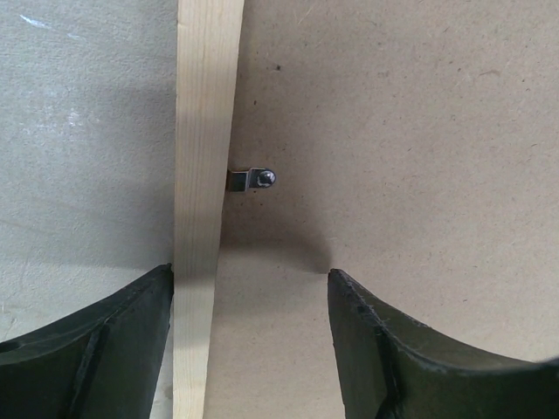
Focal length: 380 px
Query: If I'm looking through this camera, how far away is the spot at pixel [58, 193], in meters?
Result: Roughly 0.123 meters.
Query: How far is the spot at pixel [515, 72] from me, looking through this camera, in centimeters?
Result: The camera is 13.1 centimeters from the spot at pixel [515, 72].
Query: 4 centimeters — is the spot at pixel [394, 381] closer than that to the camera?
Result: No
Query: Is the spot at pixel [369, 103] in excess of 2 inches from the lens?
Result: Yes
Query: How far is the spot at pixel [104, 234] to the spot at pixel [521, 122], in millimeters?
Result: Straight line: 162 millimeters.
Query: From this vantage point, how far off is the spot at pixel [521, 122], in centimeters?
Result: 14.3 centimeters or so.
